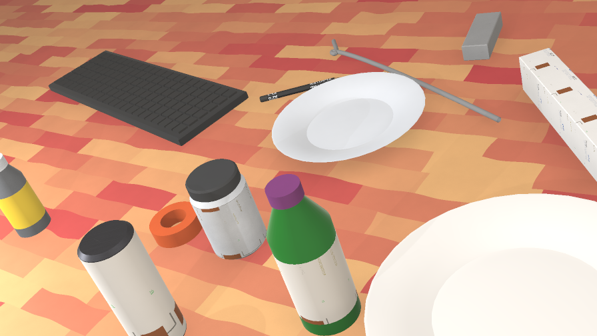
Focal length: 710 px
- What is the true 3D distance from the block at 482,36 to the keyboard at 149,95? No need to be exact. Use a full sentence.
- The actual distance between the block at 482,36 and the keyboard at 149,95 is close to 51 cm.
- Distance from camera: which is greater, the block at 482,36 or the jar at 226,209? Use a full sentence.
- Comparing how far the block at 482,36 and the jar at 226,209 are from the camera, the farther is the block.
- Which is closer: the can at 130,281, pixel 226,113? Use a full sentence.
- Looking at the can at 130,281 and pixel 226,113, what sits nearer the lens is the can at 130,281.
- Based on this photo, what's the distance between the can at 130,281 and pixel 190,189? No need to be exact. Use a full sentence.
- A straight line from the can at 130,281 to pixel 190,189 would be 13 cm long.
